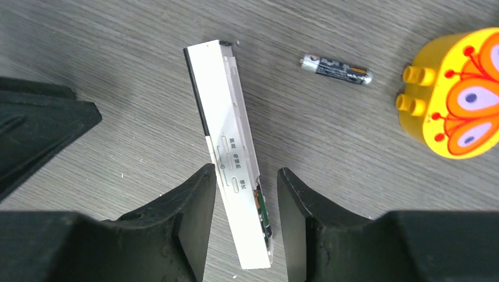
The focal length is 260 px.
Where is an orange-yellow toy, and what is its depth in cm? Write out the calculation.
Location: (448, 103)
Edges: (447, 36), (447, 157)
Apparent size = 157 - 36 = 121 px
True size: about 6.3 cm
Depth = focal length * true size / apparent size = 260 * 6.3 / 121 = 13.5 cm
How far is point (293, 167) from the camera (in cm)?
18.1
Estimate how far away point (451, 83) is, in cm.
12.3
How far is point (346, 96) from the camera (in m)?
0.162
